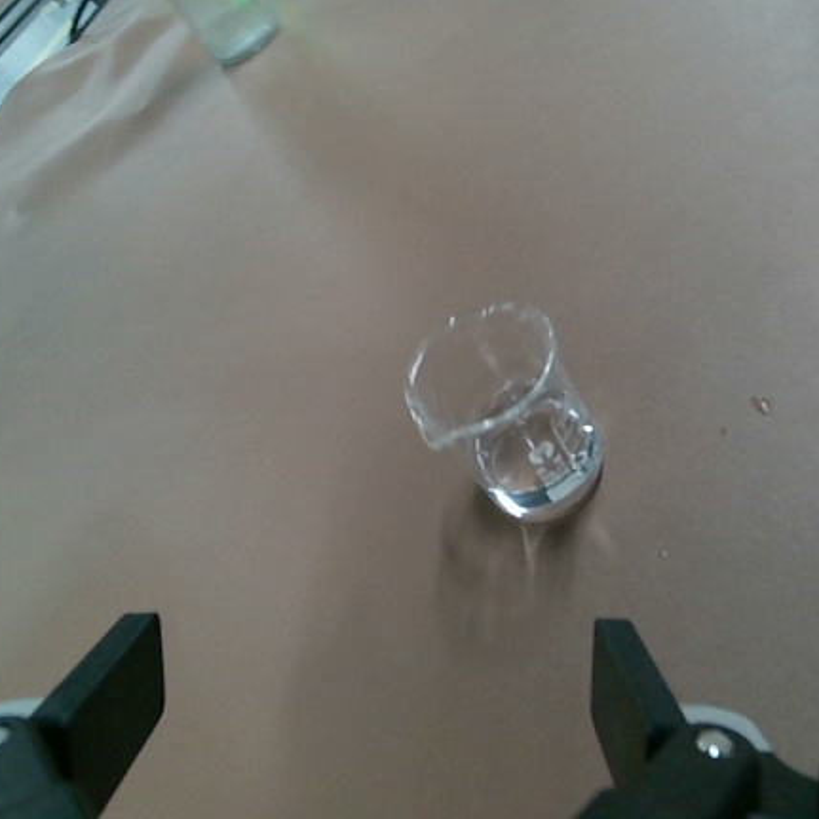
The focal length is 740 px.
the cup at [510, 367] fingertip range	0.146 m
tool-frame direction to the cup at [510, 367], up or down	up
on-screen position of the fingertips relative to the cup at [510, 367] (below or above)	below
